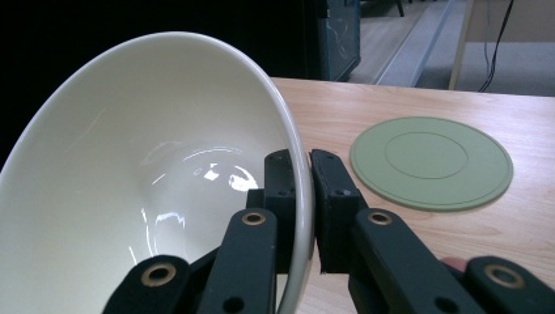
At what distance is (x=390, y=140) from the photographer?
346 mm

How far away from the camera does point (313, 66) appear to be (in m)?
1.42

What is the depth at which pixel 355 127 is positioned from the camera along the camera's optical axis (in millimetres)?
387

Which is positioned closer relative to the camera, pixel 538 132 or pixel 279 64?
pixel 538 132

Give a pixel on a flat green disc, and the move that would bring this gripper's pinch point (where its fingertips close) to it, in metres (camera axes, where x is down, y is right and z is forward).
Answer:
(431, 161), offset (-0.001, 0.158, 0.194)

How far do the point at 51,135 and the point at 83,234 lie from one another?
0.06 metres

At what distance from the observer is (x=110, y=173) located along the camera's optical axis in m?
0.17

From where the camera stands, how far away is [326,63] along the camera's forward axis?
4.892 ft

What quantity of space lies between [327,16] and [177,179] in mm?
1383

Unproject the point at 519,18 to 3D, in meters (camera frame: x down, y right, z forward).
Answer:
(-0.540, 0.948, 1.108)

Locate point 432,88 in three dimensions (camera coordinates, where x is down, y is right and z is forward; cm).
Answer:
(-38.4, 87.4, 158.9)

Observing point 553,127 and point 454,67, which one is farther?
point 454,67

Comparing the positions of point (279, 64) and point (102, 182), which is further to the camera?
point (279, 64)

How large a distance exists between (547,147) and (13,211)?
0.44 meters

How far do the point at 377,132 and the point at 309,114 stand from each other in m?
0.11

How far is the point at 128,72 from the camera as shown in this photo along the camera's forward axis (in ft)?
0.47

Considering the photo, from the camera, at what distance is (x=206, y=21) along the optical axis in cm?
113.6

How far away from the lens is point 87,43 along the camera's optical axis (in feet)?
2.53
